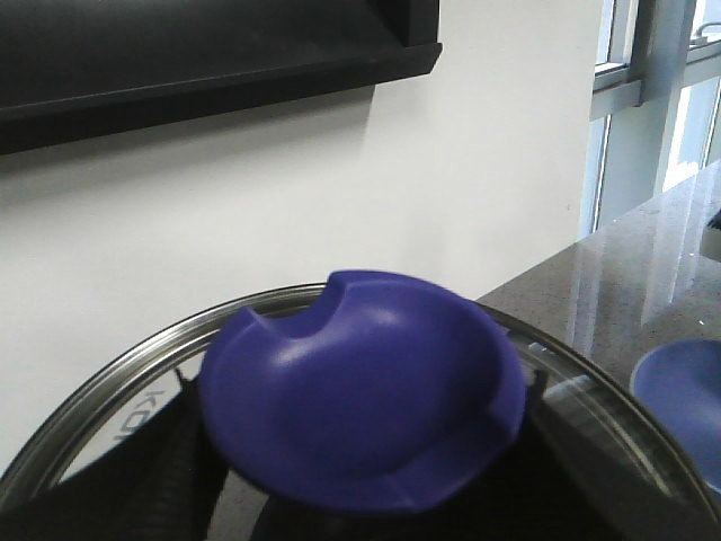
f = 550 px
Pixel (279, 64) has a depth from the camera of 35.5 centimetres.
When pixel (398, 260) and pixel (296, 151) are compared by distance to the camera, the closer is pixel (296, 151).
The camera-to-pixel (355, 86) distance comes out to 40.2 centimetres.
